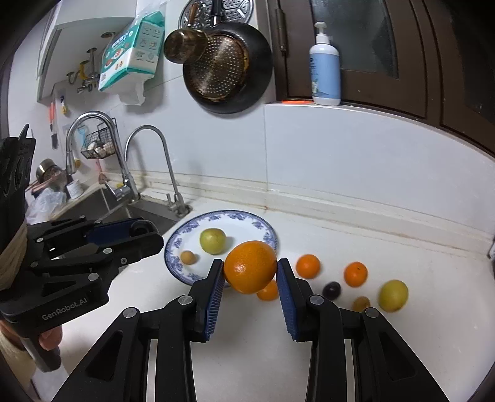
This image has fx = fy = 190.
**One statement says the yellow-green fruit seen at (394, 293) is right of the image centre; another says it is left. Which should be rejected, the first or the second?**
the second

**If this photo were placed immediately to the right of another photo, would the yellow-green fruit seen at (394, 293) be closer to the join than to this photo's outer edge?**
no

**If a depth map placed the tap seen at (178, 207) at the distance where the small orange seen at (250, 265) really is, would the mapped distance for the tap be too high or too low?**
too low

**With two side-by-side cameras at this spot, which would have the bigger pixel offset between views: the small orange seen at (250, 265) or the yellow-green fruit seen at (394, 293)?**
the small orange

**Picture a shutter sliding up over the image from the bottom. Which gets covered first: the tap or the yellow-green fruit seen at (394, 293)?**
the yellow-green fruit

